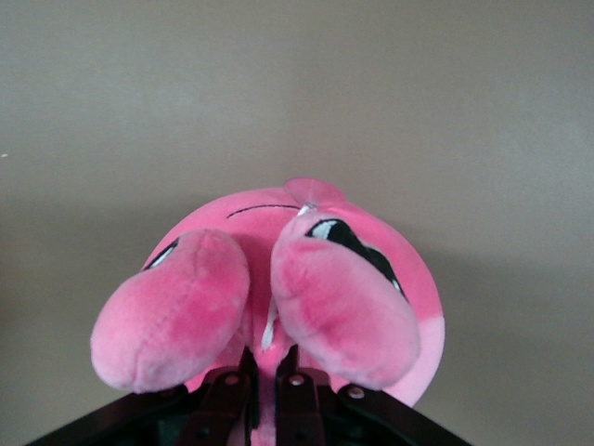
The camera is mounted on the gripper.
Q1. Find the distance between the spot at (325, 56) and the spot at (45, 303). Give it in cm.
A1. 29.9 centimeters

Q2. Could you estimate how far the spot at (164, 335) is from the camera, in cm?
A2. 10.8 centimeters

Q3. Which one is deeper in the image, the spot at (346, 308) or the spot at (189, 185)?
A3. the spot at (189, 185)

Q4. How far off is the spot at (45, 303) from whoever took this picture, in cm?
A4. 29.6 centimeters

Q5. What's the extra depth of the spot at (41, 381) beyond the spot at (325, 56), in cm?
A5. 4.7 centimeters

